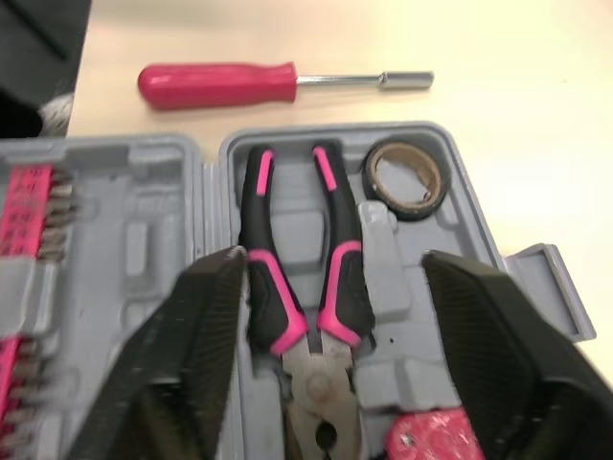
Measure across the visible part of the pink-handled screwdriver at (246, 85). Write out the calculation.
Physical size ≈ 17.2 cm
Opposite edges: (139, 87), (432, 82)
Size in the image = √((432 − 139)² + (87 − 82)²) = 293 px
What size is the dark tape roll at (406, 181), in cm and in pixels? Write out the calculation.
Physical size ≈ 4.3 cm
Opposite edges: (366, 158), (441, 202)
Size in the image = √((441 − 366)² + (202 − 158)²) = 87 px
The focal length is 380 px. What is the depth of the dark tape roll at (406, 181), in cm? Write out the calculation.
Distance from the camera = focal length × physical size ÷ size in the image = 380 × 4.3 ÷ 87 = 18.8 cm
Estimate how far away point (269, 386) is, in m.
0.141
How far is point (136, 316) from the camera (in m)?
0.150
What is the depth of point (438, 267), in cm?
9.6
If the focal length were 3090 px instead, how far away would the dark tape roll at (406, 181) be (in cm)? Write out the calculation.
Distance from the camera = focal length × physical size ÷ size in the image = 3090 × 4.3 ÷ 87 = 152.7 cm
